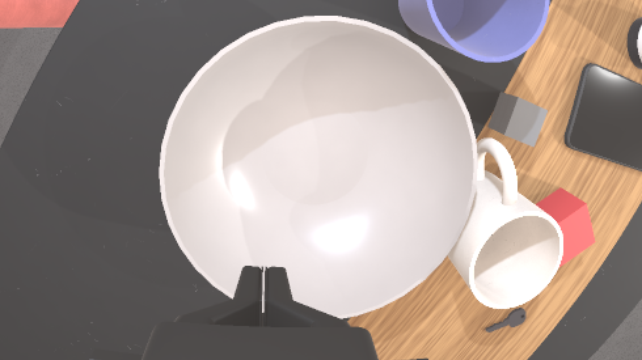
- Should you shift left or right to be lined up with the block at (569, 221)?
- The answer is right.
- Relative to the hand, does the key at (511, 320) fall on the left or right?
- Right for the key at (511, 320).
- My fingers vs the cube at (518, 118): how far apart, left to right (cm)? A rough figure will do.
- Approximately 18cm right.
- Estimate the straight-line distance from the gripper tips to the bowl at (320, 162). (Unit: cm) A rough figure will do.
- Close to 18cm.
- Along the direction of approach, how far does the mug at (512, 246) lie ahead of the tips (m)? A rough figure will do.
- That'd be 0.14m.
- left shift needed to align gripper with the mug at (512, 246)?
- No
